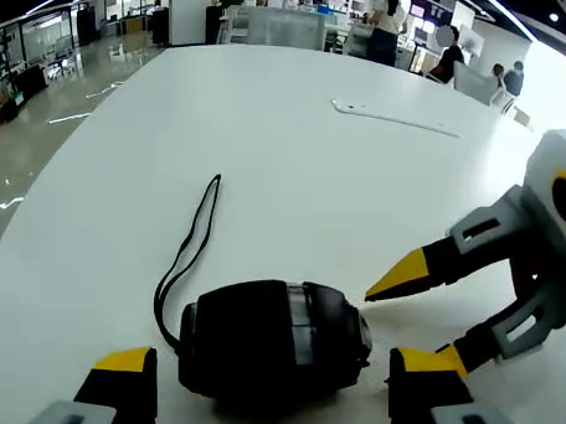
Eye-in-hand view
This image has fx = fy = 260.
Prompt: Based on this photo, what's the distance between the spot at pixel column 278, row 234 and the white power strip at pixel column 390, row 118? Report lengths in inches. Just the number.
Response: 14.8

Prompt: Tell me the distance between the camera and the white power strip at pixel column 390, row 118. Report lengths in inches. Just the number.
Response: 18.1

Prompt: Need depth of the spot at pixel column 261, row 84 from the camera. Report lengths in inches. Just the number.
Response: 19.3

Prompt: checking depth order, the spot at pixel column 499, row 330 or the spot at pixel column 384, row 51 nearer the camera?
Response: spot at pixel column 499, row 330

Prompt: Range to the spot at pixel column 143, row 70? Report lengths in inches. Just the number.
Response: 22.2

